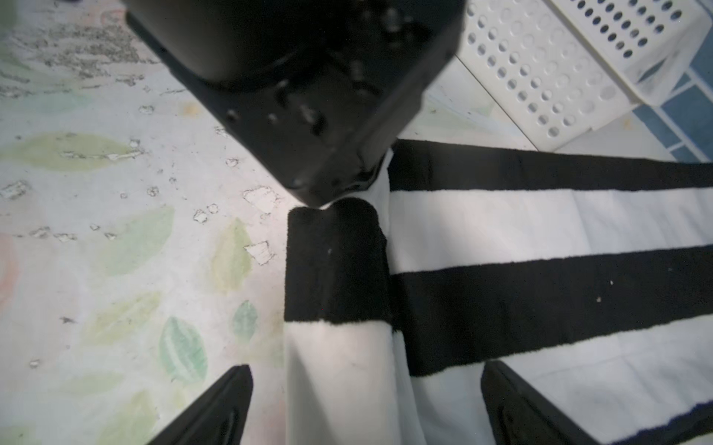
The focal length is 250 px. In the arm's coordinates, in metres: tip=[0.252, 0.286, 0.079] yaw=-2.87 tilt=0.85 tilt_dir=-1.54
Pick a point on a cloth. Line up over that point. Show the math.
Cloth: pixel (533, 260)
Where the gripper would land: (348, 363)
Offset right in the picture ~ 0.165 m
Offset up in the picture ~ 0.064 m
Picture right, in the arm's axes = (cos(yaw), sin(yaw)) = (cos(-2.87), sin(-2.87)) = (-0.963, -0.268)
Picture up, in the arm's axes = (-sin(yaw), cos(yaw)) = (0.268, -0.963)
Move = offset right * picture right + offset up * picture up = 0.165 * (-0.963, -0.268) + 0.064 * (0.268, -0.963) = (-0.142, -0.106) m
New position = tip + move = (0.252, 0.286) + (-0.142, -0.106) = (0.110, 0.180) m
Distance to move = sqrt((-0.142)**2 + (-0.106)**2) = 0.177 m
Already lined up (within 0.02 m)? 0.177 >= 0.02, so no
